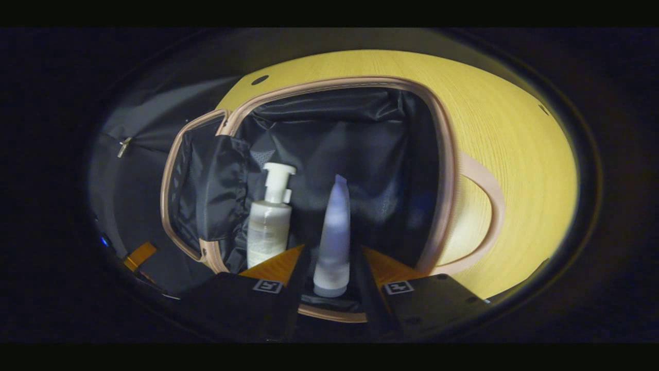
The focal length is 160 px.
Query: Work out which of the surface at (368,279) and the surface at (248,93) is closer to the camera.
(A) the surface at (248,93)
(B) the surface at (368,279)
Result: B
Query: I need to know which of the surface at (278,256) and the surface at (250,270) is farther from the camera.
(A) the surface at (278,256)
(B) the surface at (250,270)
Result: A
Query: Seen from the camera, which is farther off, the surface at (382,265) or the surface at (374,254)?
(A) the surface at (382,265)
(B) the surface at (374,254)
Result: B
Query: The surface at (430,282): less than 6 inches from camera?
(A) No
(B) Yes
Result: B
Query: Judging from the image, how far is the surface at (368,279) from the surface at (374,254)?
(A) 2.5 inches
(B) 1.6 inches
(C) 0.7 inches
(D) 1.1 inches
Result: B
